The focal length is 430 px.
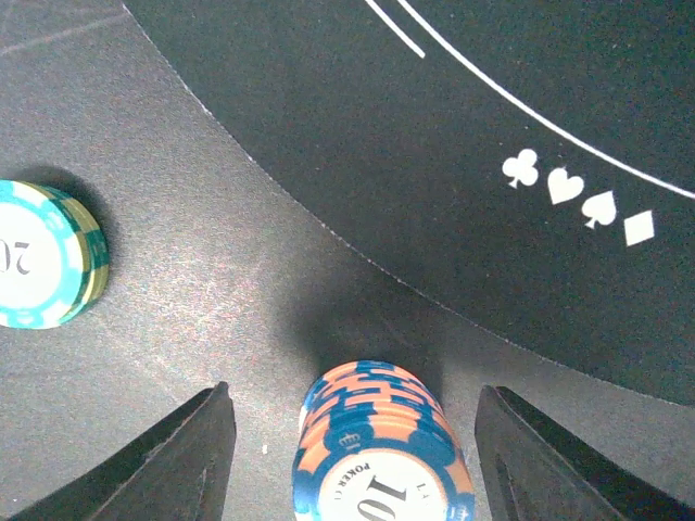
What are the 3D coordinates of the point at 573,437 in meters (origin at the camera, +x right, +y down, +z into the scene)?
(0.036, 0.028, 0.066)

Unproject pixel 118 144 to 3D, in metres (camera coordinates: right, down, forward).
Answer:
(-0.060, -0.031, 0.112)

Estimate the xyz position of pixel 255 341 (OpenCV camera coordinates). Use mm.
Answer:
(-25, 22, 120)

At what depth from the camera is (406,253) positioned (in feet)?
0.359

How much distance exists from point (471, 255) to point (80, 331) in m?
0.114

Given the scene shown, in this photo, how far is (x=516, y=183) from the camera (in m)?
0.104

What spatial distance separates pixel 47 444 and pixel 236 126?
0.118m

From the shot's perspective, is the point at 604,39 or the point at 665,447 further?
the point at 665,447

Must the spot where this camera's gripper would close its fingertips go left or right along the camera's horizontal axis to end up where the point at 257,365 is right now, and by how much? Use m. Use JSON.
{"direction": "left", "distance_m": 0.027}

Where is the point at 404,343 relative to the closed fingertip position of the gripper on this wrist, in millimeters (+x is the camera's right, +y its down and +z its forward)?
(14, -11, 21)

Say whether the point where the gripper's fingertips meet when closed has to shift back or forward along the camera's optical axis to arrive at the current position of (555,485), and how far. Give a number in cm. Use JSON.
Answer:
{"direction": "back", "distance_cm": 3.6}

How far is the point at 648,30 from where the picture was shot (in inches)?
3.72

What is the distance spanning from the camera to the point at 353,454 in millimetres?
88

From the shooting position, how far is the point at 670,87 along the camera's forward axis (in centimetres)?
9.6

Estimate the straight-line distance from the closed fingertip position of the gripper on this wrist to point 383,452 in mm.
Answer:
11

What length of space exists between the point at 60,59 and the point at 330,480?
12.3 cm

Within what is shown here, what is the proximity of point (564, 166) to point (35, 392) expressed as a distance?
0.164 m

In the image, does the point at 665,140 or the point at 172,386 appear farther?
the point at 172,386

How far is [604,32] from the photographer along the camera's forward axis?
0.095m

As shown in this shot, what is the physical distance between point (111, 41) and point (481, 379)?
132mm

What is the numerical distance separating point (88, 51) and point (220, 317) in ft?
0.253

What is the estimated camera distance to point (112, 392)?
0.128 meters

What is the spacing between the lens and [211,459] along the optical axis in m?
0.082

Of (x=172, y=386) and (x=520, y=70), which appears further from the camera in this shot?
(x=172, y=386)

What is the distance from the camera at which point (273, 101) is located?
0.104m
